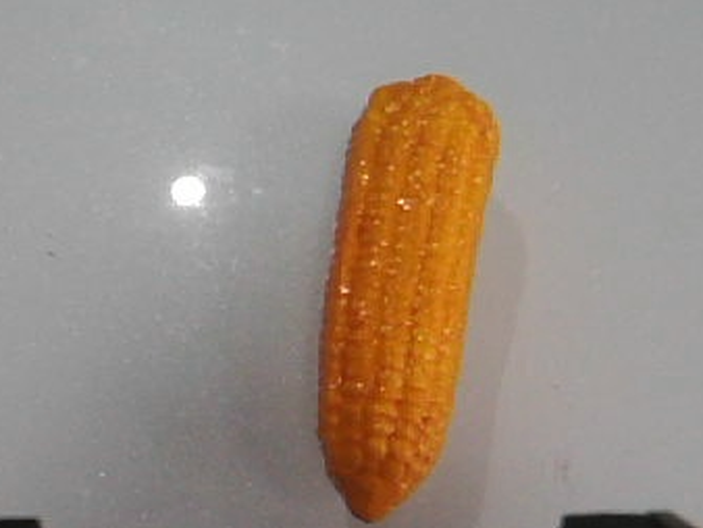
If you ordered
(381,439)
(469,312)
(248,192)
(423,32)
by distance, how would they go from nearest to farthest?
(381,439)
(469,312)
(248,192)
(423,32)

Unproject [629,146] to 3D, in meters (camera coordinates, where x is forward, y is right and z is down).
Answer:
(0.355, 0.092, -0.039)

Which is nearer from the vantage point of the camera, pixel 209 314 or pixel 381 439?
pixel 381 439

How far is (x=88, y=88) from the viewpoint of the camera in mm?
374

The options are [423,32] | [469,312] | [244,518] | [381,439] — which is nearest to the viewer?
[381,439]

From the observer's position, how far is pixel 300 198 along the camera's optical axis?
0.351m

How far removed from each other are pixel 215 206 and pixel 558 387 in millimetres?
128

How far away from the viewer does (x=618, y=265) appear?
33.5cm

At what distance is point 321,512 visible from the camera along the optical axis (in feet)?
0.992

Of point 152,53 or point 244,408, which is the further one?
point 152,53

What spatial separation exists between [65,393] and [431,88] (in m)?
0.149

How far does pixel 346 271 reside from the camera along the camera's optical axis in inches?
11.65

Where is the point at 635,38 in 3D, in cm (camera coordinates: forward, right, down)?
(37.4, 9.9, -7.9)

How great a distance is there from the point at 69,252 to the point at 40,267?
0.011 m

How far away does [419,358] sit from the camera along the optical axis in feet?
0.927

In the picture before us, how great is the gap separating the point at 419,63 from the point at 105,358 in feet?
0.501

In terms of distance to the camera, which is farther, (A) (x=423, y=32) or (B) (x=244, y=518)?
(A) (x=423, y=32)

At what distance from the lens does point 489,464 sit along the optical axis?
1.009ft

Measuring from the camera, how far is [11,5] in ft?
1.289

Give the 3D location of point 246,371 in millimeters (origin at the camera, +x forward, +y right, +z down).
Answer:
(323, -33, 34)

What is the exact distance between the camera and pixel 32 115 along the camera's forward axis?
1.212 ft

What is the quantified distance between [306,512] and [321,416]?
0.036 metres

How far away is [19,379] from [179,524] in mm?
73
